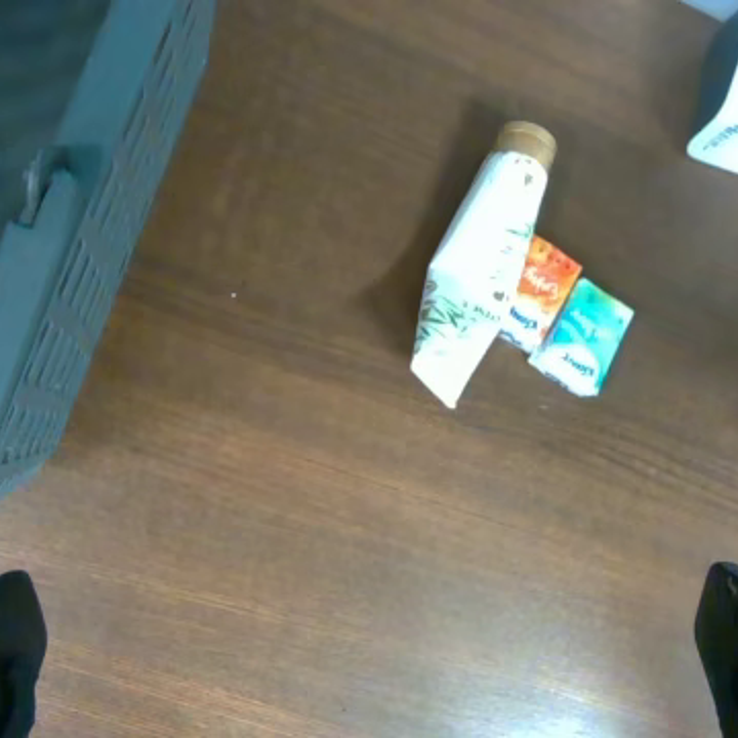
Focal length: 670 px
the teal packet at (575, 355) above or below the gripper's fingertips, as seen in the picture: Above.
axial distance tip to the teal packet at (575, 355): 0.372 m.
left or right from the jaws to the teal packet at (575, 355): Right.
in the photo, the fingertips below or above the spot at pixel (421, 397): Below.
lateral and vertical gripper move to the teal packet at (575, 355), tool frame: Right by 0.145 m, down by 0.132 m.
